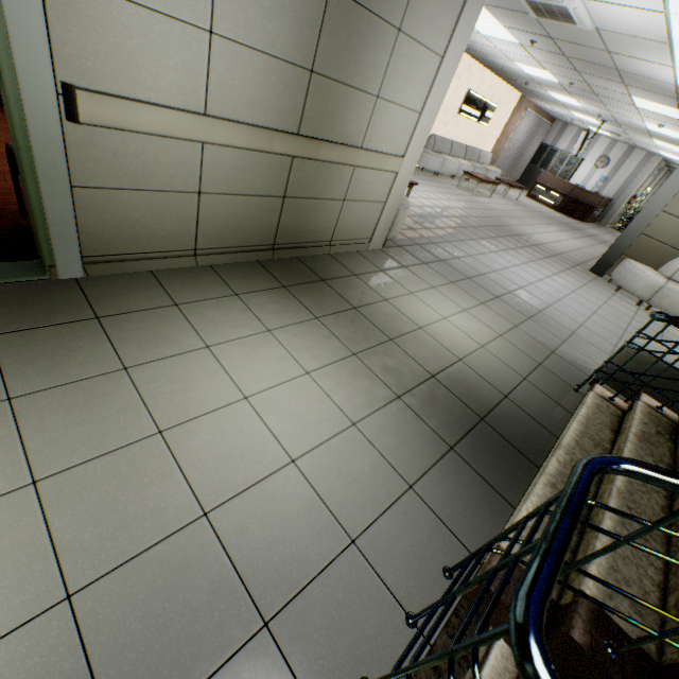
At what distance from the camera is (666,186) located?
6.80m

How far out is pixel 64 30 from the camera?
169 cm

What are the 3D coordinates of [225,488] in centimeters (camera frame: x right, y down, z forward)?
(-55, 72, 165)

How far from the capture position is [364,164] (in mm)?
3531

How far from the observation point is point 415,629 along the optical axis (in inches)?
57.3

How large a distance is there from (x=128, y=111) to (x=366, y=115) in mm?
2078

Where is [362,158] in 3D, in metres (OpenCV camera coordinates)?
(0.23, -1.84, 3.46)

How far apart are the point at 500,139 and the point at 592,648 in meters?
17.9

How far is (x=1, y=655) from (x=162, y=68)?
278 cm

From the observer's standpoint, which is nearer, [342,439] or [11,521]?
[11,521]

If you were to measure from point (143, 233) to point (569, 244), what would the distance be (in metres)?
11.2

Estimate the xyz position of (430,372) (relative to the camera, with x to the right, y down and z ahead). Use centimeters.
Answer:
(78, 29, 291)

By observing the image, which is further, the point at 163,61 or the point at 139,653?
the point at 163,61

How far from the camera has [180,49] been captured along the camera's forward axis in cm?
203

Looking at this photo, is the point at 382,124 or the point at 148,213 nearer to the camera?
the point at 148,213

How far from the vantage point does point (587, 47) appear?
572 centimetres

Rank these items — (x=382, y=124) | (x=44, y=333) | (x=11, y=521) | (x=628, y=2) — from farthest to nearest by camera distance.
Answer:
1. (x=628, y=2)
2. (x=382, y=124)
3. (x=44, y=333)
4. (x=11, y=521)

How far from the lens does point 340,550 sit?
1602 millimetres

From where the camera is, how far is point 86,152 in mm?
2045

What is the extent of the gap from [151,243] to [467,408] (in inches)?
110

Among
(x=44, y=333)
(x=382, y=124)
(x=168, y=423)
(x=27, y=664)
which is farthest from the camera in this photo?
(x=382, y=124)

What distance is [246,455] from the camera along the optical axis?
181 cm

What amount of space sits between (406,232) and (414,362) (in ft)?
11.4
